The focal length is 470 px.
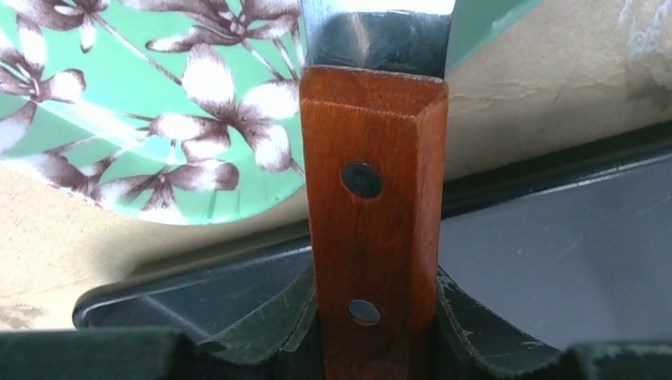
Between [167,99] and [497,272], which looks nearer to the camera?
[167,99]

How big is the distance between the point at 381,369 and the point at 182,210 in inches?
3.97

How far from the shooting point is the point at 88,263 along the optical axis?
0.750ft

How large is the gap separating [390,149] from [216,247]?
5.79 inches

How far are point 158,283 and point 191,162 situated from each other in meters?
0.07

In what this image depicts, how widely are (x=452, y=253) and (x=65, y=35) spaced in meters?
0.15

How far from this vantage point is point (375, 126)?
0.07 meters

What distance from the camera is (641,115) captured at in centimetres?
13.0

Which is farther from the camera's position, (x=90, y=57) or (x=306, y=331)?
(x=90, y=57)

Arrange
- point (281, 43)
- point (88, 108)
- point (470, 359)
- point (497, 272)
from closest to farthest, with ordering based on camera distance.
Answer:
point (470, 359), point (281, 43), point (88, 108), point (497, 272)

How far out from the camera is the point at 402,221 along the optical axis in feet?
0.26

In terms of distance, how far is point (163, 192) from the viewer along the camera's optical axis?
0.17m

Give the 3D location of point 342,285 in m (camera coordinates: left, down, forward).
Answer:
(-0.001, 0.018, 0.090)

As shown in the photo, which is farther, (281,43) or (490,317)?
(281,43)

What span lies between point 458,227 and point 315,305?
9.5 cm

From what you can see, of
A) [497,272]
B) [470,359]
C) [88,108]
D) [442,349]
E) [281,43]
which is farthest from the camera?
[497,272]

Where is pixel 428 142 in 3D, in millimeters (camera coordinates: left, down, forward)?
(-15, -7, 72)

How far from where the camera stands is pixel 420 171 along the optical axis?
0.238ft

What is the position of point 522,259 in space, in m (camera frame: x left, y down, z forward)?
(-0.079, 0.030, 0.191)

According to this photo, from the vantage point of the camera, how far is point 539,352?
0.07 metres

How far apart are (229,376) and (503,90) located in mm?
113

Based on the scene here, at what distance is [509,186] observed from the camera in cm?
15.2

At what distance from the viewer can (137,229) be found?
20.3 centimetres
